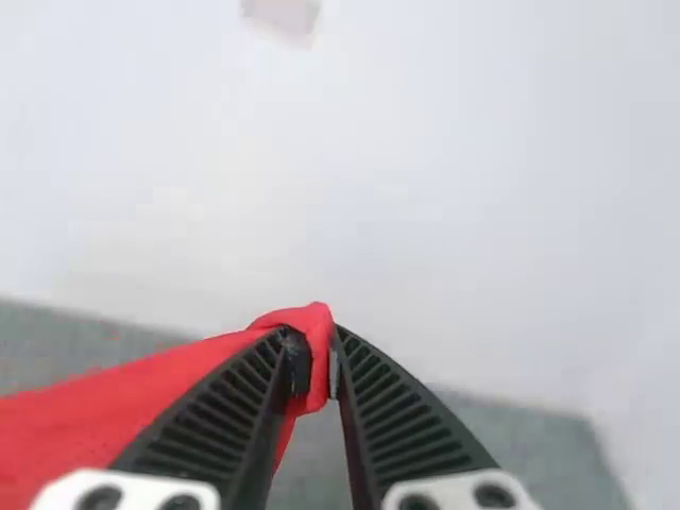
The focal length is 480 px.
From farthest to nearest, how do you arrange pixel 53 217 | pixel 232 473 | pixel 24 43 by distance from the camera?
pixel 53 217
pixel 24 43
pixel 232 473

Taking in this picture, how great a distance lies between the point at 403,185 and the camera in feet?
1.544

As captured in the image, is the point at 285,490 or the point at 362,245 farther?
the point at 362,245

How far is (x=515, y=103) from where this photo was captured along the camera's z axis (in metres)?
0.424

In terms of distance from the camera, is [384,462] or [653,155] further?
[653,155]

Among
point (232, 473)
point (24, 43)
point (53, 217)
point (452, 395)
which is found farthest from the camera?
point (452, 395)

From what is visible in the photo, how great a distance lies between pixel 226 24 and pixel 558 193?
33.9 centimetres

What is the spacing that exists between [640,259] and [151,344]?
1.758 ft

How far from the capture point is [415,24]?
0.392 meters

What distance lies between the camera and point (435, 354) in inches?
23.14

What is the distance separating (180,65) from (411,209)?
250 millimetres

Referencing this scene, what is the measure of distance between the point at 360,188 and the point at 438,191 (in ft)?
0.252

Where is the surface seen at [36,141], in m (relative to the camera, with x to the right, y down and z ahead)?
(-0.294, -0.106, 0.449)

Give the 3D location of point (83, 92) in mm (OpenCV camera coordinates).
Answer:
(-237, -144, 426)

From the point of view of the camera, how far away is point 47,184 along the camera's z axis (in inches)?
18.65

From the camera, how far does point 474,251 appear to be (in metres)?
0.511

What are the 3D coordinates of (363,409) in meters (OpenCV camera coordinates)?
(0.003, 0.031, 0.098)

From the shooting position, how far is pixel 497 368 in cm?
59.8

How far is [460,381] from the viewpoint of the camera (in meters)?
0.611

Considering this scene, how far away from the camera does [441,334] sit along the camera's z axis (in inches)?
22.53

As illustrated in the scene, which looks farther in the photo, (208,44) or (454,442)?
(208,44)

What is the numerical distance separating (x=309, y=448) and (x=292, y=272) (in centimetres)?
18.3

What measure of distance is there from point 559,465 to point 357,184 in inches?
15.87
